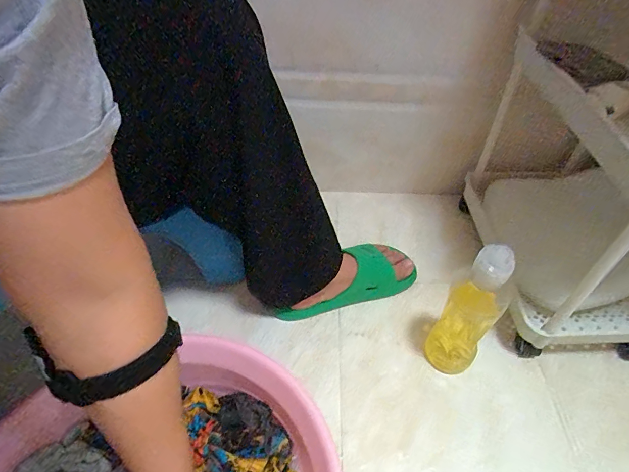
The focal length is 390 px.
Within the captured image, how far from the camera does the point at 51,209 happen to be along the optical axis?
0.789 feet

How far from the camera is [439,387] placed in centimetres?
54.2

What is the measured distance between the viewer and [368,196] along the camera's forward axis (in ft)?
2.679

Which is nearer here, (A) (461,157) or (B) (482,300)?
(B) (482,300)

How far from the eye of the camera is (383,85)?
0.668m

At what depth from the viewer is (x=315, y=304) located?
0.611m

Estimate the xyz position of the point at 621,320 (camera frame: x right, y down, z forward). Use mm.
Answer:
(466, 128, 570)

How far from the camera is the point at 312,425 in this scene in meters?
0.399

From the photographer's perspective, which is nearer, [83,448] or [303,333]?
[83,448]

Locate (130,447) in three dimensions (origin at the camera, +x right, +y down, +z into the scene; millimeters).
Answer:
(-152, 177, 337)

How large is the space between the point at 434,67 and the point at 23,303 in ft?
1.890

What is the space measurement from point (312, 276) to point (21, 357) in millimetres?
336

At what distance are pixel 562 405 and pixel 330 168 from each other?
575 mm

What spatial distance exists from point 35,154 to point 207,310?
430mm

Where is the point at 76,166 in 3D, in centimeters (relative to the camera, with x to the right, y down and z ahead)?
(-13.2, -3.9, 22.8)

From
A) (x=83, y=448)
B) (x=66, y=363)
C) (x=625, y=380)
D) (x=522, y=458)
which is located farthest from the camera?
(x=625, y=380)

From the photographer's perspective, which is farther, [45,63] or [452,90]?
[452,90]

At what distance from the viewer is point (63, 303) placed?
0.878 feet

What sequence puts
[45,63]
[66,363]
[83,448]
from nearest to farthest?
[45,63]
[66,363]
[83,448]

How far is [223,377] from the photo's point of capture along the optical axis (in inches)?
18.66

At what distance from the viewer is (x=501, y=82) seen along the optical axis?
526 mm

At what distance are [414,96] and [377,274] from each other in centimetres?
30.6

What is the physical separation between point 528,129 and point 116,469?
67.6cm
